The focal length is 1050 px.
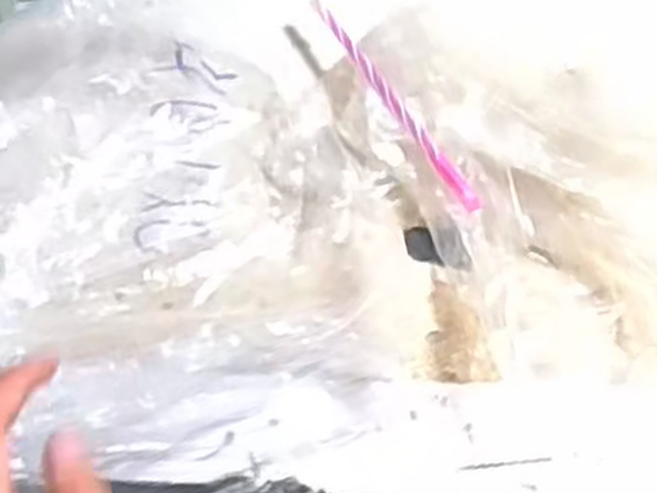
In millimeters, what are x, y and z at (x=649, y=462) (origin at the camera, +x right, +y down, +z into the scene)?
(172, 116, 562)

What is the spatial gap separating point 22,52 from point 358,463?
298mm

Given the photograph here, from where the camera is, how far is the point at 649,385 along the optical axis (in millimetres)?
572

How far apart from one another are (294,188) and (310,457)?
158 mm

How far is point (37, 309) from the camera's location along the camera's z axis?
601 millimetres

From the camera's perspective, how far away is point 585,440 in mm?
563

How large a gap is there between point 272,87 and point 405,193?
0.383ft

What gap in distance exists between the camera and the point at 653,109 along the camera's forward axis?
2.195 ft

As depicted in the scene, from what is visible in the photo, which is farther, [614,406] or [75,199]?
[75,199]

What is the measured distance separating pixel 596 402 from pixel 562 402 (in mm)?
20

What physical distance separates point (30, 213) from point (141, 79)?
0.326ft

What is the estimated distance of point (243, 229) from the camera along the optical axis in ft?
2.038

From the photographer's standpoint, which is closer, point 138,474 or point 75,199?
point 138,474

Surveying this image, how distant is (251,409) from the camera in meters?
0.582

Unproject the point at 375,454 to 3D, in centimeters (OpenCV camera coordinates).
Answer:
(2.6, 10.9, 56.9)

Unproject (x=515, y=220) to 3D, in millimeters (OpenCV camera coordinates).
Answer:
(106, -15, 586)

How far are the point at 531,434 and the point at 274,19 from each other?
12.51 inches

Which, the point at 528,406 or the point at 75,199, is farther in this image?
the point at 75,199

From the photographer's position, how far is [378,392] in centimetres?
58.4

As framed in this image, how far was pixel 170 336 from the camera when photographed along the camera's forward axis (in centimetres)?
59.1

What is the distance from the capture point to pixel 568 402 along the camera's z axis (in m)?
0.569
